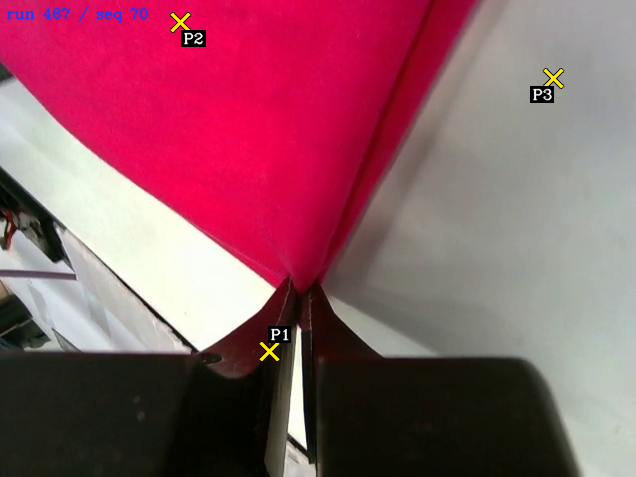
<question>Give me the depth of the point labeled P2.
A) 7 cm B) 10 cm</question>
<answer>B</answer>
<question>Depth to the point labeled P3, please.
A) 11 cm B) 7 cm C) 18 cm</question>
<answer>B</answer>
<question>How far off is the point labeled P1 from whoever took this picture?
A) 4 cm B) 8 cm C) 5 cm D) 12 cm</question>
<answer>B</answer>
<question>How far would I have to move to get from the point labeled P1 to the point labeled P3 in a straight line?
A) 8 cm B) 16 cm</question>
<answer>A</answer>
